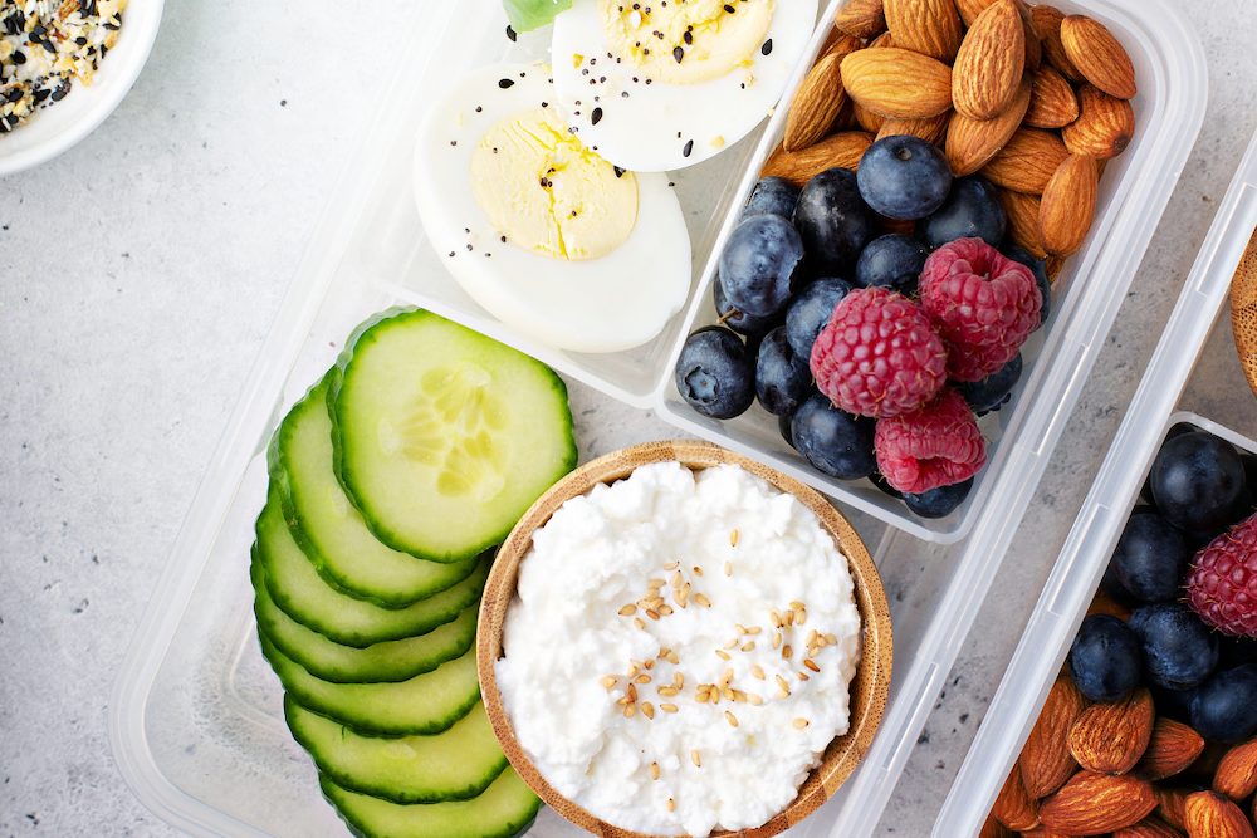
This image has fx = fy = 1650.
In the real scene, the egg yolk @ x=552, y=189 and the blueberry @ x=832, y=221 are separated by 5.0 cm, point to point.
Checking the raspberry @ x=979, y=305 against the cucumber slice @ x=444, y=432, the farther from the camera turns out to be the cucumber slice.
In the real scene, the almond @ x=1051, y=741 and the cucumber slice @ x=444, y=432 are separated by 11.6 cm, point to point.
